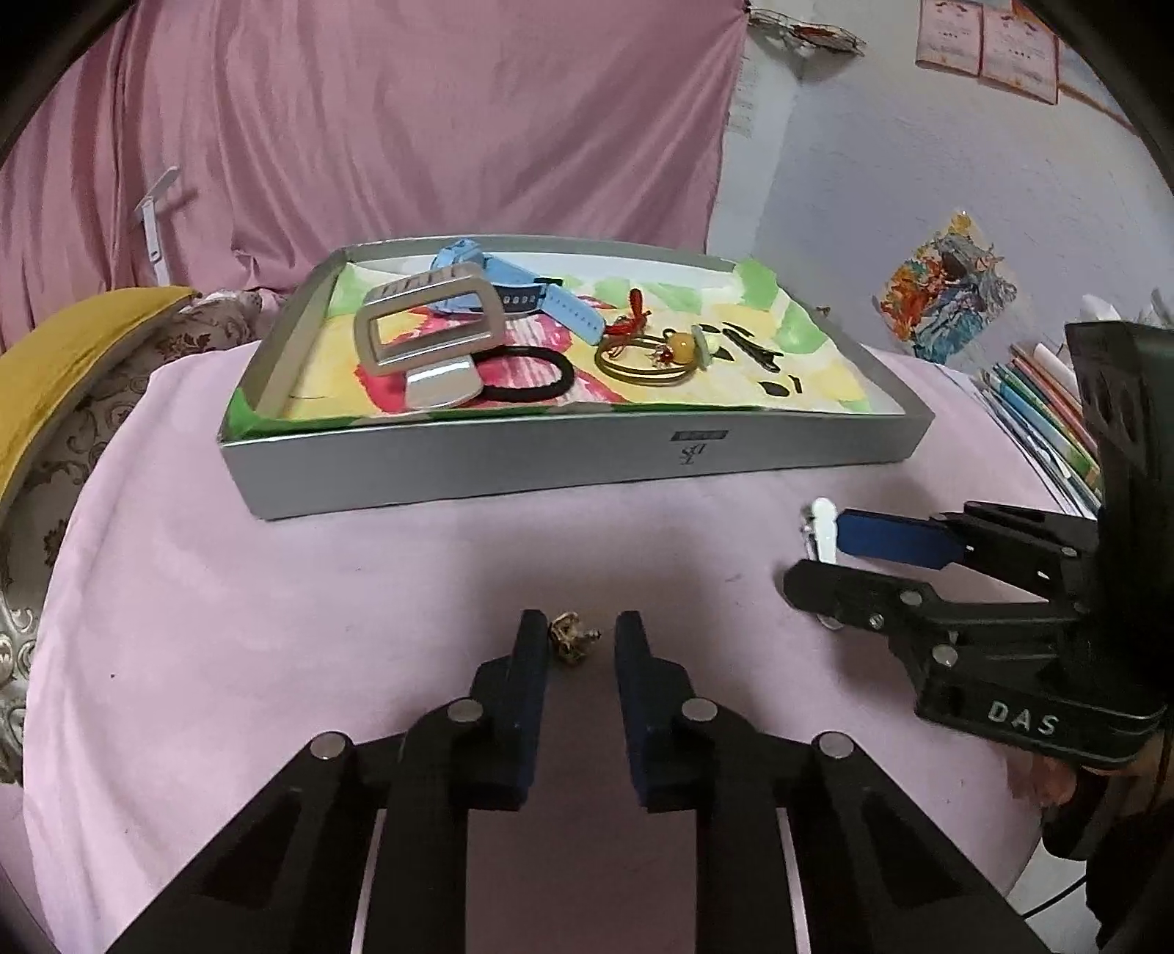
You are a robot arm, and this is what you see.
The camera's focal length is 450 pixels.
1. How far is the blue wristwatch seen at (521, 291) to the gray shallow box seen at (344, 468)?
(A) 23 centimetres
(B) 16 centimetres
B
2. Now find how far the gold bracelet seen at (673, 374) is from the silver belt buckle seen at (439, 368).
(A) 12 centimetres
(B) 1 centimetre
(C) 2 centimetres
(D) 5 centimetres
A
